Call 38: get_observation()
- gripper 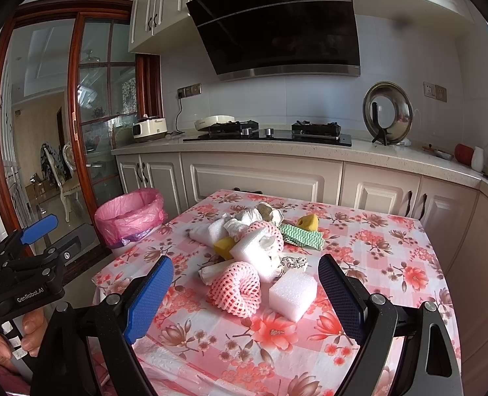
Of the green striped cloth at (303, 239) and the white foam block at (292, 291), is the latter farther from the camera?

no

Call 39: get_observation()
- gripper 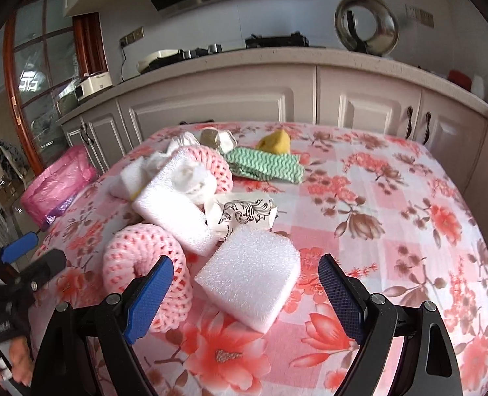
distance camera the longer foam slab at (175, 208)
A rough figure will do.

7 inches or so.

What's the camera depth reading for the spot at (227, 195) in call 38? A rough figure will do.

31 inches, roughly.

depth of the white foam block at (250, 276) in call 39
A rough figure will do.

Approximately 5 inches.

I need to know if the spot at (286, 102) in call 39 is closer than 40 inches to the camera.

yes

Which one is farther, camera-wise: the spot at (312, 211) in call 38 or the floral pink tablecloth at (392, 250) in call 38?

The spot at (312, 211) in call 38, it's more distant.

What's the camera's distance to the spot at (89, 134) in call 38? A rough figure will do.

Its depth is about 47 inches.

